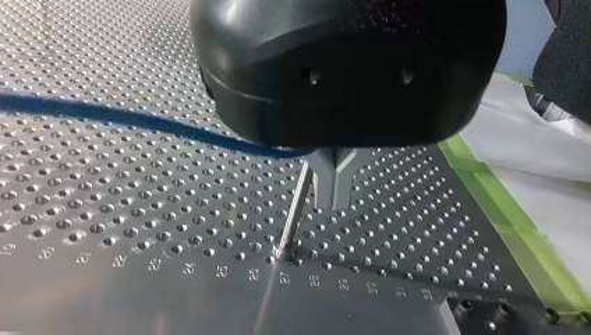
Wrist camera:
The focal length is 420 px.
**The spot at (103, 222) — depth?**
That's 0.273 m.

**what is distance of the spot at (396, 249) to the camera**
Its depth is about 0.323 m.

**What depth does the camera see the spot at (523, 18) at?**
1.079 m or so.

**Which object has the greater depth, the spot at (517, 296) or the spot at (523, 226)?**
It's the spot at (523, 226).

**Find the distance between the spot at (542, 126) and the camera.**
Maybe 0.707 m.

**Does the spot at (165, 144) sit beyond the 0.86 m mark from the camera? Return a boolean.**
false

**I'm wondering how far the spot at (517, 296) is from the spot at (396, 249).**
Roughly 0.093 m.

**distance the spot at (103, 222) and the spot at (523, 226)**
Best guess: 0.354 m.

